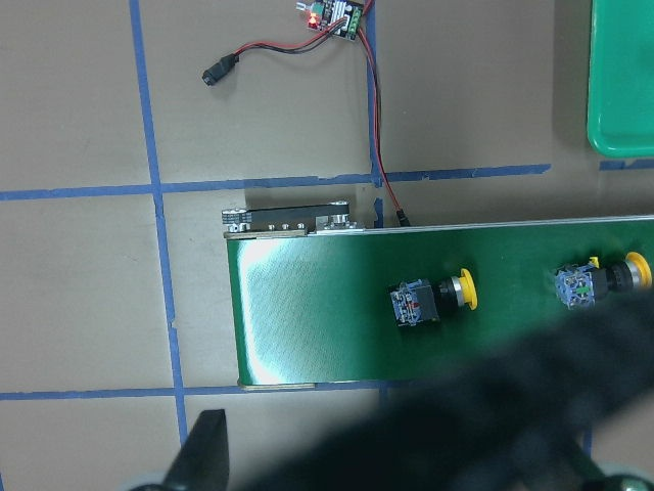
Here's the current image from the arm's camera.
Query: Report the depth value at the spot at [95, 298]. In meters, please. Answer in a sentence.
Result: Seen from the camera, the spot at [95, 298] lies at a depth of 0.543 m.
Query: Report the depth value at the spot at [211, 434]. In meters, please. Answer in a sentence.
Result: Seen from the camera, the spot at [211, 434] lies at a depth of 0.129 m.
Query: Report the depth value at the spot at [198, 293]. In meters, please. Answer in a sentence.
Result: Seen from the camera, the spot at [198, 293] lies at a depth of 0.538 m.
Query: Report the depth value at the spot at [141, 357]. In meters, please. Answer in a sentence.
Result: Seen from the camera, the spot at [141, 357] lies at a depth of 0.554 m.
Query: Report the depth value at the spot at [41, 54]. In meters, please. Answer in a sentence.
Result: Seen from the camera, the spot at [41, 54] lies at a depth of 0.495 m.
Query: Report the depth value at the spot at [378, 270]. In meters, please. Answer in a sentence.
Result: Seen from the camera, the spot at [378, 270] lies at a depth of 0.456 m.
